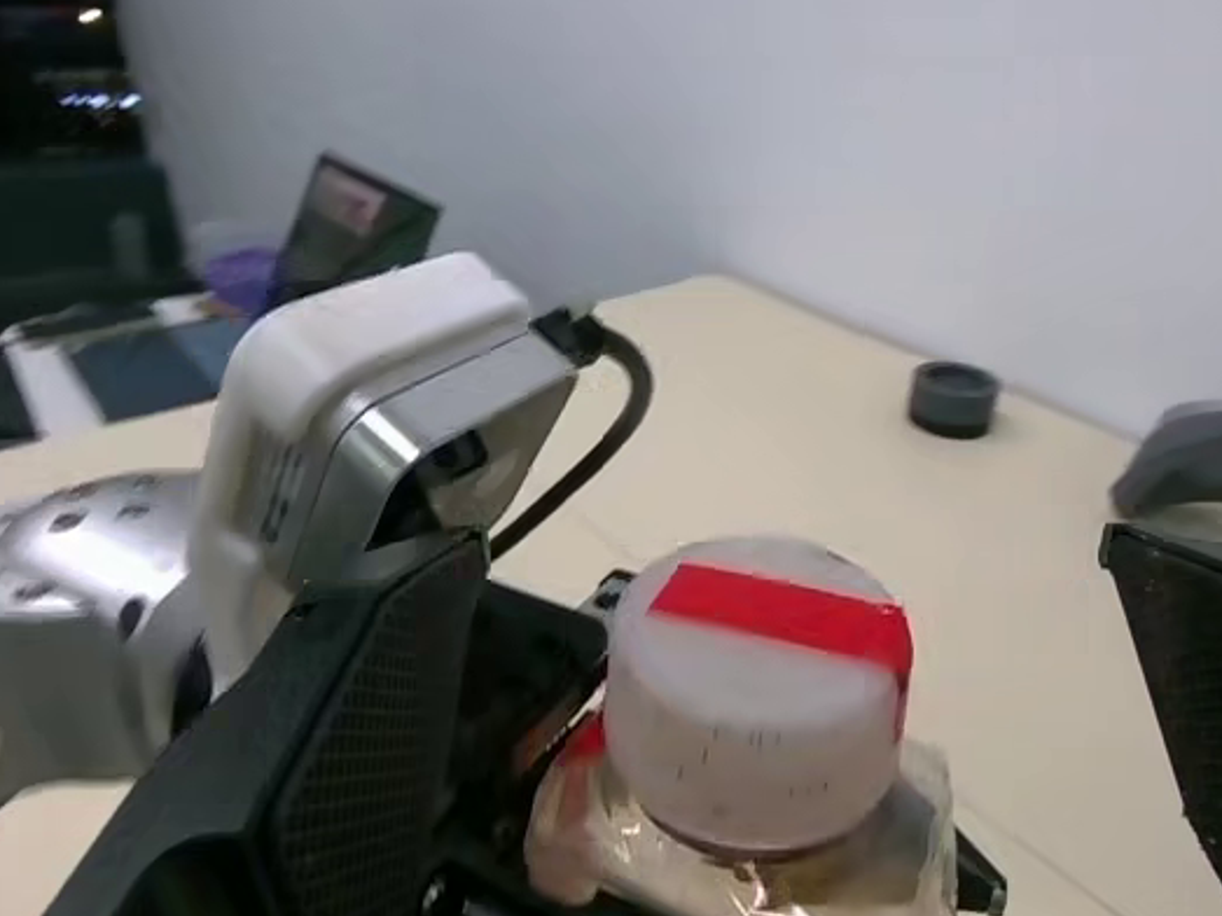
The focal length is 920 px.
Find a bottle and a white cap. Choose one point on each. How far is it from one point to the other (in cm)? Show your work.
Bottle: at (748, 795), depth ≈ 9.8 cm
White cap: at (753, 741), depth ≈ 9.5 cm
Offset in the image plane ≈ 0.7 cm
Depth offset = 9.8 − 9.5 = 0.3 cm
Total distance = √(offset in the image plane² + depth offset²) = √(0.7² + 0.3²) = 0.8 cm
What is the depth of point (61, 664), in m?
0.175
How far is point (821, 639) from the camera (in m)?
0.102
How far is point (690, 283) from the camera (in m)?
0.818
